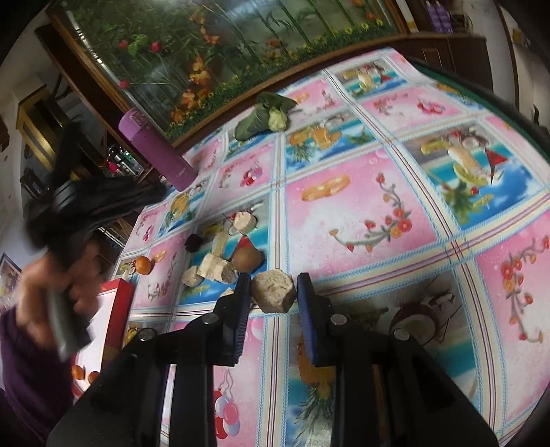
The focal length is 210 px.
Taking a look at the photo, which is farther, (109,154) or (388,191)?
(109,154)

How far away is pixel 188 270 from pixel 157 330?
0.093 metres

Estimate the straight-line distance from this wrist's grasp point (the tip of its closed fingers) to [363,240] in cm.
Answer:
7.8

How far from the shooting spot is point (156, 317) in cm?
23.0

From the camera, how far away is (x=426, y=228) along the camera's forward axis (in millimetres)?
128

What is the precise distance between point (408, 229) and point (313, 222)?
86 mm

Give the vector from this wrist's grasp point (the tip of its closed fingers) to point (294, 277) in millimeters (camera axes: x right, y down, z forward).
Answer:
(17, 4, 38)

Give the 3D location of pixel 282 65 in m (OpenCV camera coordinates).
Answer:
(0.058, -0.913, 0.944)

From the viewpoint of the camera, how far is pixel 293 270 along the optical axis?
6.80 inches

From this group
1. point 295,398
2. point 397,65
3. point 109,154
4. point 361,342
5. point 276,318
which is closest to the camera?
point 361,342

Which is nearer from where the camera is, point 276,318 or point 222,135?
point 276,318

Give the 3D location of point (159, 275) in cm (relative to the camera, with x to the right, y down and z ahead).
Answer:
(-17.2, 7.5, 28.5)

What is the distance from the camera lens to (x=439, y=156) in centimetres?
15.2

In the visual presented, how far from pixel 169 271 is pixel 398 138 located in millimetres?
345

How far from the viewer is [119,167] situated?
1487mm

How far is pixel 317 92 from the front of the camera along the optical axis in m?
0.371

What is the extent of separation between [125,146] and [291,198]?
164.9 centimetres

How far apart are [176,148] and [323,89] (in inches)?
49.55

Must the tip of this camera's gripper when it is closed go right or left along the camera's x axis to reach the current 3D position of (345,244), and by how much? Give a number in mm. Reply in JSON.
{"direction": "right", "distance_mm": 57}

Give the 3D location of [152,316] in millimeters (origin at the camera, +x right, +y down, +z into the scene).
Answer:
(-164, 123, 237)

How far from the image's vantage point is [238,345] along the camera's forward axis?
71 mm

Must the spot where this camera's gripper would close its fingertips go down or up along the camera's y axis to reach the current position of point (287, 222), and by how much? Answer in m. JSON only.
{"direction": "up", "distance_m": 0.041}

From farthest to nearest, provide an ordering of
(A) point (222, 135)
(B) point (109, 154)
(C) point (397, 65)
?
1. (B) point (109, 154)
2. (A) point (222, 135)
3. (C) point (397, 65)

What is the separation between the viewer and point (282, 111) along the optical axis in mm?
352

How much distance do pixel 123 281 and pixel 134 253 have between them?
12.3 cm

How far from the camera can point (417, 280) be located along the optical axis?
11.2 cm

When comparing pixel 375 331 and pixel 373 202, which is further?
pixel 373 202
